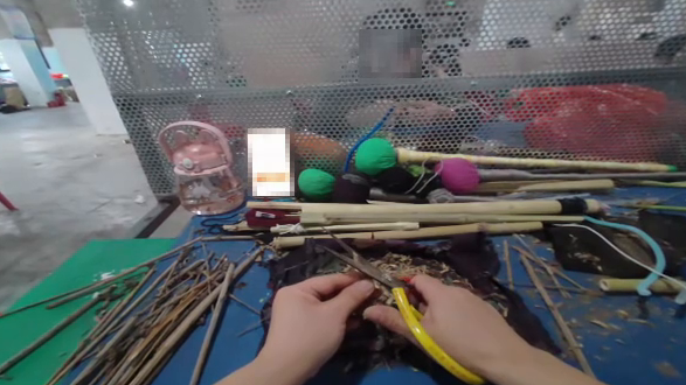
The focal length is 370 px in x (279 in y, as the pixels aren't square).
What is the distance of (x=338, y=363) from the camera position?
0.34 metres

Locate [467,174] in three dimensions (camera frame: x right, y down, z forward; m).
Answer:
(0.198, -0.038, 0.606)

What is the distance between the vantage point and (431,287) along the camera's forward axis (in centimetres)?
33.5

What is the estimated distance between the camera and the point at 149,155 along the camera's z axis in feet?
2.25

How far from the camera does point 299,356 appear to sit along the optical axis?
265 millimetres

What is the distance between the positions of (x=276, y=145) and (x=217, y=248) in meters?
0.27

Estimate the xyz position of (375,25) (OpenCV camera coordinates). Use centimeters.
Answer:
(9.5, -68.7, 113.0)

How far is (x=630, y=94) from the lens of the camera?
0.77m

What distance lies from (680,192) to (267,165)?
2.400 feet

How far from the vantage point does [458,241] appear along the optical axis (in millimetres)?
471

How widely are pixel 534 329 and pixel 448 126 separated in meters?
0.75

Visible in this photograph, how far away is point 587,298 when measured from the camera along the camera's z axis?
41.8 centimetres

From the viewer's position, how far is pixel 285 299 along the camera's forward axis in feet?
1.01

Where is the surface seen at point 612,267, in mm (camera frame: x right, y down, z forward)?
(321, 120, 463)

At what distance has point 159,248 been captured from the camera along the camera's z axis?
1.801 ft
